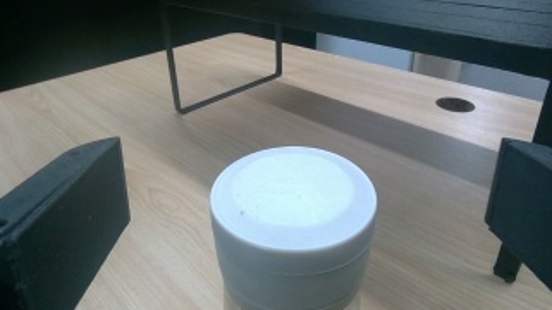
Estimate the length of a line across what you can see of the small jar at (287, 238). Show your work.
True span ≈ 4.8 cm
Edge pixels: (215, 238), (370, 238)
Apparent span = 370 - 215 = 155 px
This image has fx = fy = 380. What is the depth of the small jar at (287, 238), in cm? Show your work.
Depth = focal length · true span / apparent span = 380 · 4.8 / 155 = 11.8 cm
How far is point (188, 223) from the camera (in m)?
0.34
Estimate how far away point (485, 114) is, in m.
0.53
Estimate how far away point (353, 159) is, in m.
0.43
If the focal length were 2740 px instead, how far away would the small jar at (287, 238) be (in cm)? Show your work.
Depth = focal length · true span / apparent span = 2740 · 4.8 / 155 = 84.9 cm
